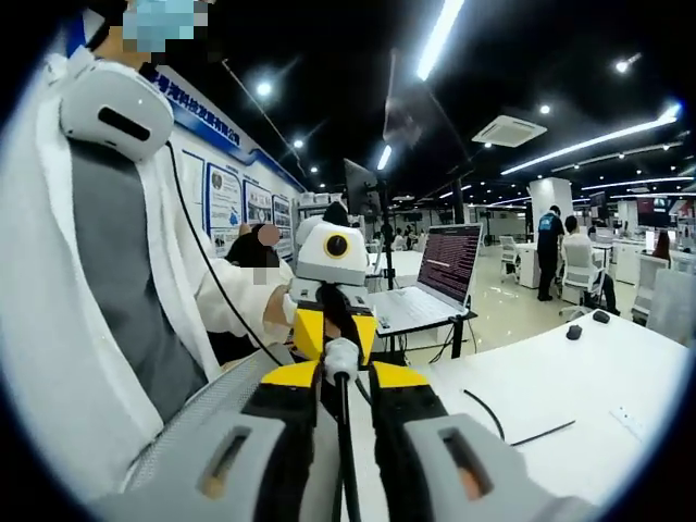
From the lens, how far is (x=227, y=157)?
6.946 ft

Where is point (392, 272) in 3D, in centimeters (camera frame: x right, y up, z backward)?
(29.9, -7.1, -155.1)

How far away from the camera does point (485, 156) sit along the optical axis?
372.3 cm

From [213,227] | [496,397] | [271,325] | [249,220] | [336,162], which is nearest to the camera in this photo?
[271,325]

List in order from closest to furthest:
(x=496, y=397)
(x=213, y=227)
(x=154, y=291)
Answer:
1. (x=154, y=291)
2. (x=496, y=397)
3. (x=213, y=227)

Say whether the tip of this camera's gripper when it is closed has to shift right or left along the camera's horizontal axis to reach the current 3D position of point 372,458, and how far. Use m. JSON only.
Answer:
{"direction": "right", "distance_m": 0.038}

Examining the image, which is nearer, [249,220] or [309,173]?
[249,220]

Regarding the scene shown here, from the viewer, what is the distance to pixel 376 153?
4.085 metres

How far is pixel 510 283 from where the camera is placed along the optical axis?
3.658 meters

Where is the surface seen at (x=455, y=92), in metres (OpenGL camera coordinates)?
(1.304, 2.066, -2.003)

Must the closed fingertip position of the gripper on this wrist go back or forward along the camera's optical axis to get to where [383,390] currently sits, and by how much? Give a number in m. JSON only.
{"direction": "back", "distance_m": 0.046}

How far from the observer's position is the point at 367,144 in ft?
12.108

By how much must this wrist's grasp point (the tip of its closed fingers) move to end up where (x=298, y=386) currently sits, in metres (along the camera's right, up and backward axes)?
(-0.025, 0.010, 0.042)

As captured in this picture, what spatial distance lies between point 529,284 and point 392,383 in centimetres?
436.7

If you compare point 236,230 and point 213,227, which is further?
point 236,230

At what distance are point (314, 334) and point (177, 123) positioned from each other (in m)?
2.195

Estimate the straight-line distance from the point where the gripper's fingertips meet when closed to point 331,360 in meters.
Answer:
0.017

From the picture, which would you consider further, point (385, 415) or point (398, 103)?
point (398, 103)

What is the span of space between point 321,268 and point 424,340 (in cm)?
208.4

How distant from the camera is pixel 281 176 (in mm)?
3717

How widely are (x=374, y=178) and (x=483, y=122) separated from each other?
7.055ft

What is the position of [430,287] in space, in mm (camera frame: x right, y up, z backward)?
(292, -92, -781)

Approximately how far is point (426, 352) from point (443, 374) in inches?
59.03

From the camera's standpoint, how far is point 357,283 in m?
0.256

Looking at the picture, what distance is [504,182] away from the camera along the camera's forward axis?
456.9 centimetres

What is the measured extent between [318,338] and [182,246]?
0.265 m

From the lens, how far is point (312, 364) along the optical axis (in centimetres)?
10.2
